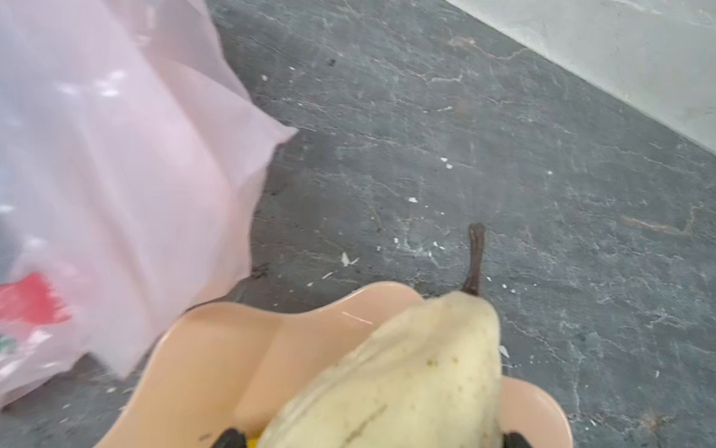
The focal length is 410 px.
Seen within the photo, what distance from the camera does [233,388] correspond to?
19.4cm

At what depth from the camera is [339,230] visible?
0.292m

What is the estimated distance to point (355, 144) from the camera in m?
0.330

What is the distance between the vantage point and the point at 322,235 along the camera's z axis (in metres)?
0.286

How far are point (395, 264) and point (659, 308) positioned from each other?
0.239 metres

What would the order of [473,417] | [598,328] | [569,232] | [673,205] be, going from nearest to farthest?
[473,417]
[598,328]
[569,232]
[673,205]

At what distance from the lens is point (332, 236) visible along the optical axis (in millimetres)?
288

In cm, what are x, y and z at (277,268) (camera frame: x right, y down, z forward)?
(-5.2, 2.7, 26.8)

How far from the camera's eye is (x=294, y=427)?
8.3 cm

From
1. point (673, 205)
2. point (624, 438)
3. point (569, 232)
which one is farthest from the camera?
point (673, 205)

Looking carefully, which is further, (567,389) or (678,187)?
(678,187)

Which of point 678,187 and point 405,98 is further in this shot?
point 678,187

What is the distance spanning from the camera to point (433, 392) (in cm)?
8.8

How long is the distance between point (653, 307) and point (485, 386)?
1.083ft

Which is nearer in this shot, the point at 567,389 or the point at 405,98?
the point at 567,389

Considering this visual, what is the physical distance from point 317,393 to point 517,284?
10.16 inches

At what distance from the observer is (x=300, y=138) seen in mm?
319

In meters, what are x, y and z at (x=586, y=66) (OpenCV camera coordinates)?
(0.276, -0.177, 0.474)

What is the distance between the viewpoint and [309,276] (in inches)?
10.67

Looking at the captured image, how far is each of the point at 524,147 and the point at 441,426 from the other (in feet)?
1.142

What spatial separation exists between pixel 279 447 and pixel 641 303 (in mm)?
361

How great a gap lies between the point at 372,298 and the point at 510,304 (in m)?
0.143

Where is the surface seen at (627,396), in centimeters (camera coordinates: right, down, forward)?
(19.9, 11.9, 29.3)
